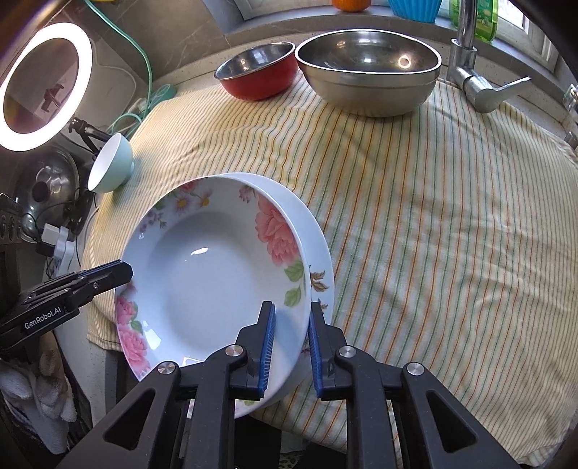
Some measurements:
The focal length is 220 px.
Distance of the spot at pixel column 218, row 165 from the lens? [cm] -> about 22.8 cm
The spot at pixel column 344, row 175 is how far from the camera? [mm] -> about 179 mm
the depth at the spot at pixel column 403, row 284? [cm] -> about 14.7 cm
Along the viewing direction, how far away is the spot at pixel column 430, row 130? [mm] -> about 167 mm
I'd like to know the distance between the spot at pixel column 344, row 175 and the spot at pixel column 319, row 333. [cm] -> about 13.7 cm
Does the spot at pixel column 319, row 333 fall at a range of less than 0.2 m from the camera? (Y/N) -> Y
